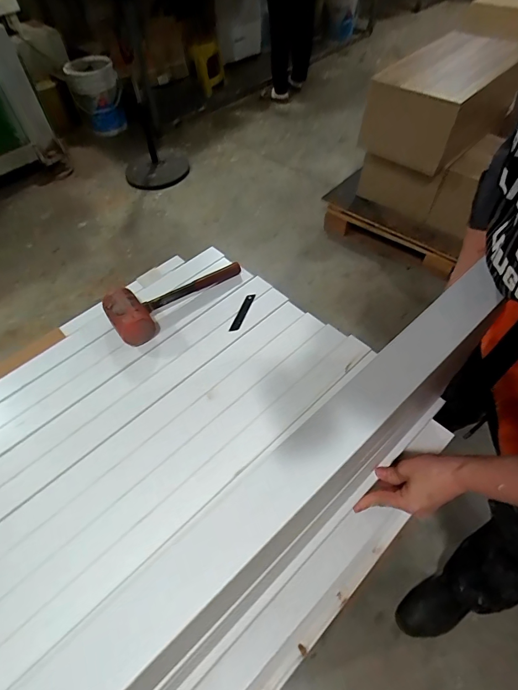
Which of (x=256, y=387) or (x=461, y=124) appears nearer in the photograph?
(x=256, y=387)

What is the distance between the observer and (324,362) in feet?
2.153

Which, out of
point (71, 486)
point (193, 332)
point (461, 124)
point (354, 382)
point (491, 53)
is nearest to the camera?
point (354, 382)

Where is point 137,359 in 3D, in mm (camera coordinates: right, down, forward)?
(-221, 27, 674)

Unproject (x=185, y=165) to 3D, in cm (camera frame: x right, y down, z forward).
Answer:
(-43.9, -107.1, 223.2)

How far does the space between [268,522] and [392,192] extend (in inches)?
63.89

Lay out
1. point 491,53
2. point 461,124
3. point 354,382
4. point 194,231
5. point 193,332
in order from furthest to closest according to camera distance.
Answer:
1. point 194,231
2. point 491,53
3. point 461,124
4. point 193,332
5. point 354,382

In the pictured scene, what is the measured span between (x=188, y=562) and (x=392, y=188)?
1666mm

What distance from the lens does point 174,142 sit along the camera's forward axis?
2.374m

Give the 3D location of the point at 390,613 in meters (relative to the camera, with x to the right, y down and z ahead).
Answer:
(0.328, 0.673, 0.947)

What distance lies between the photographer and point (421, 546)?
1018mm

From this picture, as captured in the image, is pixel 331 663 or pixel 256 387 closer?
pixel 256 387

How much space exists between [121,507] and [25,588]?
14.6 centimetres

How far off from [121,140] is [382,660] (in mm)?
2832

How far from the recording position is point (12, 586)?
476 millimetres

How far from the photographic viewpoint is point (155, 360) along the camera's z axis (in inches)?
26.39

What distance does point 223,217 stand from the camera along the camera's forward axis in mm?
1902

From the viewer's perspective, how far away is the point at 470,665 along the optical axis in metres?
0.876

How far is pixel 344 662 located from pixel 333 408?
91.6 centimetres

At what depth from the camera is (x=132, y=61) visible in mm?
1974

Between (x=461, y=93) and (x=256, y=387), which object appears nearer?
(x=256, y=387)

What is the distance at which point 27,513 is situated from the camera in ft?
1.712

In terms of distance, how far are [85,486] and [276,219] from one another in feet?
5.250
